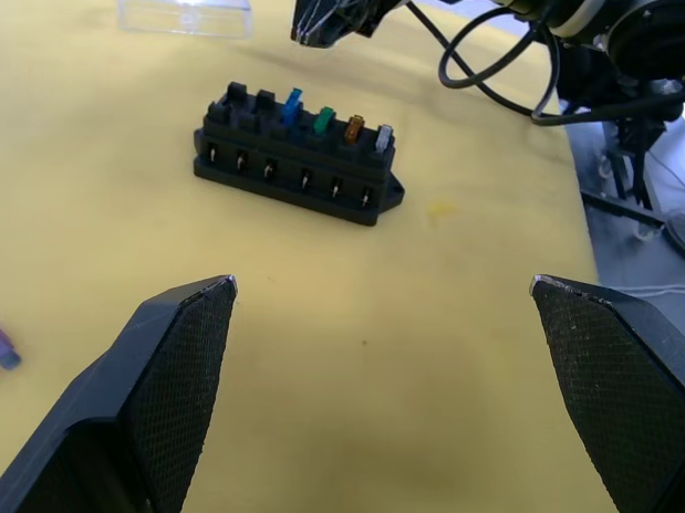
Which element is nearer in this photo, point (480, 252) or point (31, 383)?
point (31, 383)

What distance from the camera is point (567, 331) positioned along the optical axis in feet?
0.29

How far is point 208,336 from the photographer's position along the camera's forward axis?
0.09 meters

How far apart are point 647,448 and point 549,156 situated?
0.29 m

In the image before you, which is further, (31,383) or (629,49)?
(629,49)

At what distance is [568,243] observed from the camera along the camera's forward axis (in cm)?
24.4

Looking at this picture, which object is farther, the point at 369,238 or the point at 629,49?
the point at 629,49

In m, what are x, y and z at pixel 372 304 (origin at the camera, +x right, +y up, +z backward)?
(0.013, -0.020, -0.185)

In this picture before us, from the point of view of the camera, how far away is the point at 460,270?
8.33 inches

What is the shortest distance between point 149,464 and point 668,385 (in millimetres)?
74

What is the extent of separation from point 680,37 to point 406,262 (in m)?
0.25

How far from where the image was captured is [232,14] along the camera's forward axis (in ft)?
1.11

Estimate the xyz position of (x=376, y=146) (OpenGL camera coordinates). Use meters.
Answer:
(0.016, 0.053, -0.211)

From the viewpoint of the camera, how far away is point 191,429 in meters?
0.07

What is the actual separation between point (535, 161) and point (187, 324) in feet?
0.95

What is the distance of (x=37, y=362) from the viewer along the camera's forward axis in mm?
142

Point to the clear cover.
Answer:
(184, 12)

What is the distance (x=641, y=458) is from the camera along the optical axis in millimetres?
66
